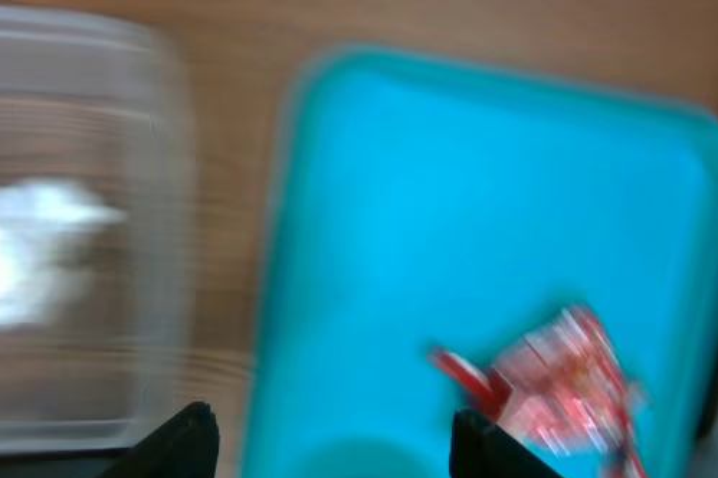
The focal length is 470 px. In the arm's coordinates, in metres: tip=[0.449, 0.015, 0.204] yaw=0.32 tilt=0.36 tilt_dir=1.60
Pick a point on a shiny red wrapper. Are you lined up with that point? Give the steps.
Shiny red wrapper: at (553, 390)
Going straight down, the gripper lands at: (299, 277)
Error right in the image ~ 0.172 m
Error up in the image ~ -0.077 m
Image right, in the arm's axes = (cos(yaw), sin(yaw)) = (cos(0.32), sin(0.32)) = (0.949, 0.315)
Image up, in the arm's axes = (-sin(yaw), cos(yaw)) = (-0.315, 0.949)
Move = error right * image right + error up * image up = 0.172 * (0.949, 0.315) + (-0.077) * (-0.315, 0.949) = (0.187, -0.019) m
Goal = tip + move = (0.449, 0.015) + (0.187, -0.019) = (0.636, -0.004) m
Distance to move = sqrt(0.187**2 + (-0.019)**2) = 0.188 m
Lined up (within 0.02 m)? 0.188 >= 0.02, so no
